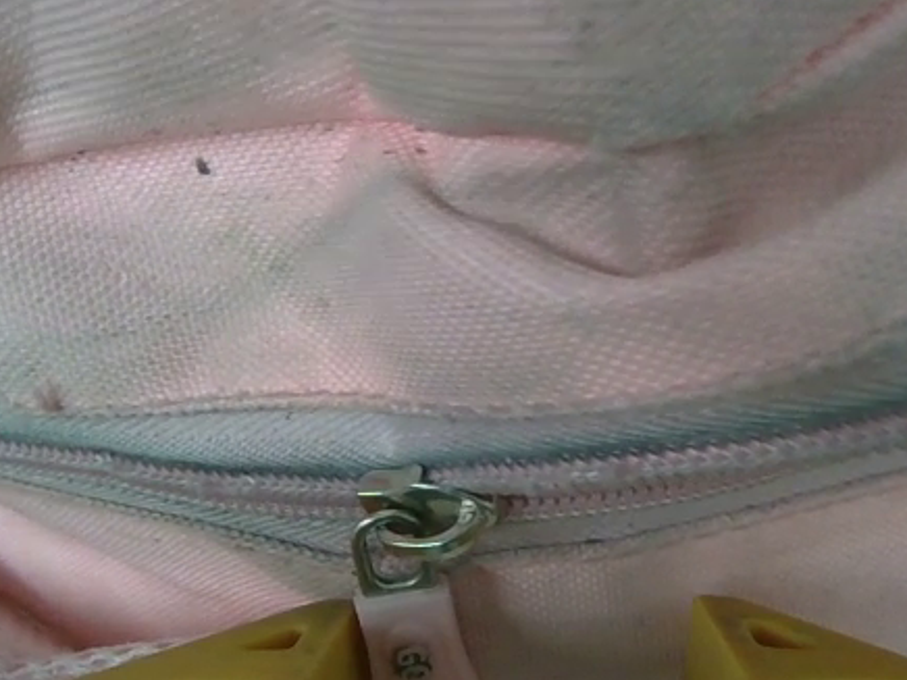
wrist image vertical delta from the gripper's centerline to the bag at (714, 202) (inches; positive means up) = 2.1
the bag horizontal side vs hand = right
